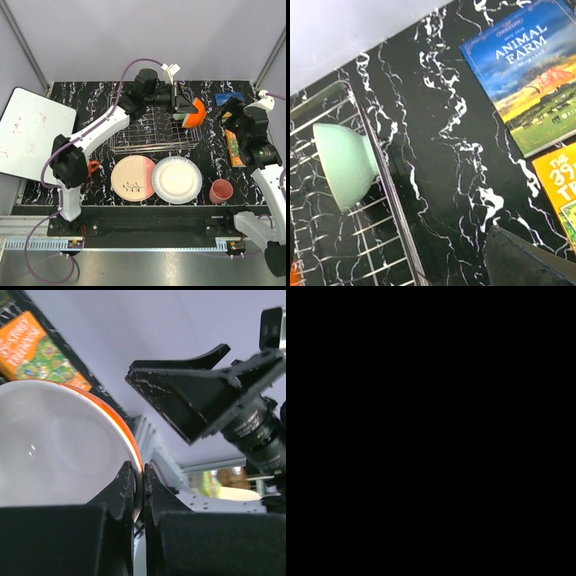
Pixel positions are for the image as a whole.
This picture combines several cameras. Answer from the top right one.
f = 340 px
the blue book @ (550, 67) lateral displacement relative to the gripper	Right by 8.3 inches
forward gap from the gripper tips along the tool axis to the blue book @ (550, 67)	12.5 inches
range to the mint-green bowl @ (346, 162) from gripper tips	10.1 inches
